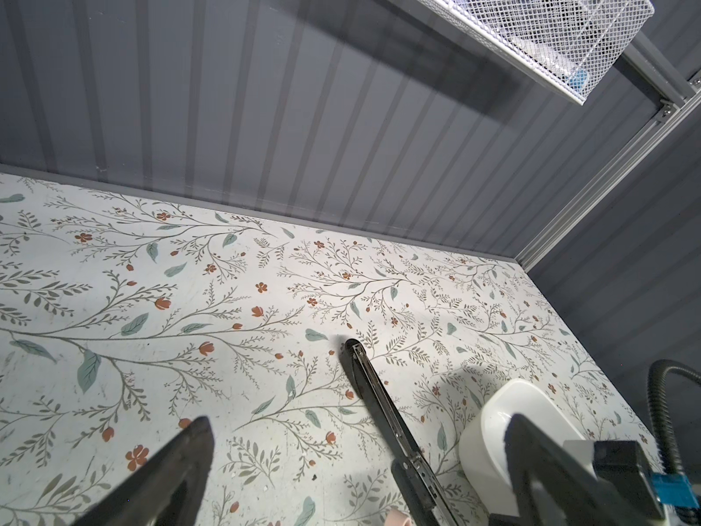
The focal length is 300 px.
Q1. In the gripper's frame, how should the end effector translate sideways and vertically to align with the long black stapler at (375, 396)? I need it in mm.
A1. right 23 millimeters / down 199 millimeters

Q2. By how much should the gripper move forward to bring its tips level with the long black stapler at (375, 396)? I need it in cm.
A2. 18.3 centimeters

